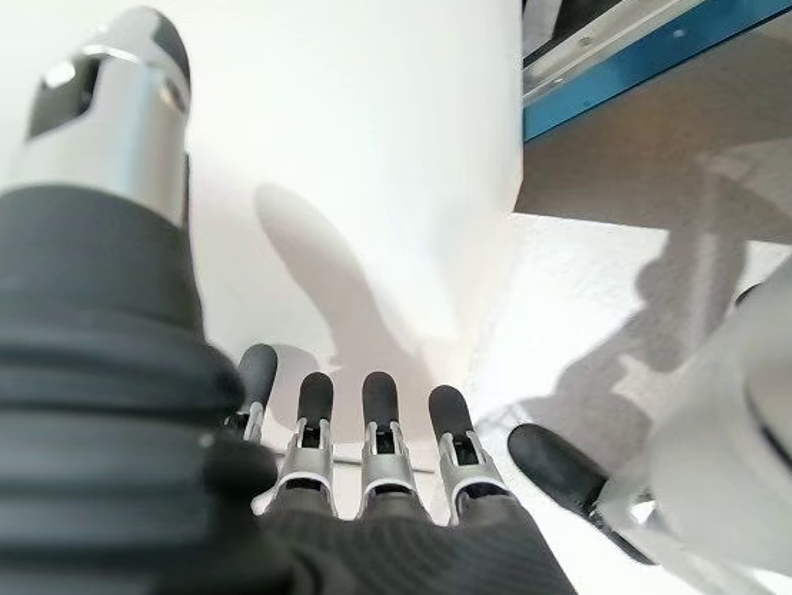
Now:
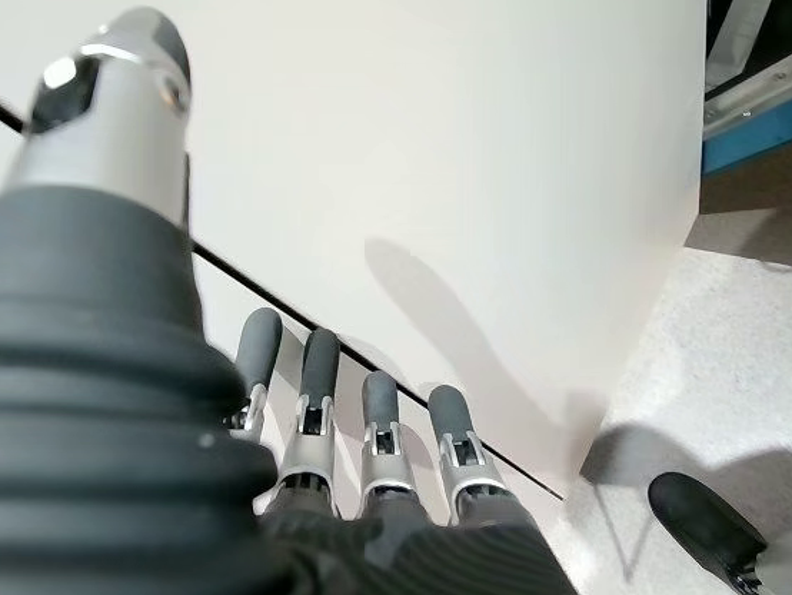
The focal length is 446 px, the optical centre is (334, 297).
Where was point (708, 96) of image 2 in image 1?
[525, 62]
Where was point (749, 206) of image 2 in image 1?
[561, 171]
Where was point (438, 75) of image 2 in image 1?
out of view
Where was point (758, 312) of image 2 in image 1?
[576, 266]
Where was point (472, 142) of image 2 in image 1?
[295, 86]
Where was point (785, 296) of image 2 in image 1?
[596, 250]
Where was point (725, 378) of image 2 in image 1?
[557, 328]
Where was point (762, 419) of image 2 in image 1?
[589, 361]
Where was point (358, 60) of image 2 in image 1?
out of view
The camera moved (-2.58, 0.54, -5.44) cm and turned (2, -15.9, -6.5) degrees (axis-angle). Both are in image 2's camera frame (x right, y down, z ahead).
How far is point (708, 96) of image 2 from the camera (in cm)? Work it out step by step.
Same point in image 1: (525, 62)
Lens distortion: too large to triangulate
Depth by eye ≈ 44.8 cm
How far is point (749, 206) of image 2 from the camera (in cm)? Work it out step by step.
Same point in image 1: (561, 171)
Lens distortion: too large to triangulate
Depth by eye ≈ 58.2 cm
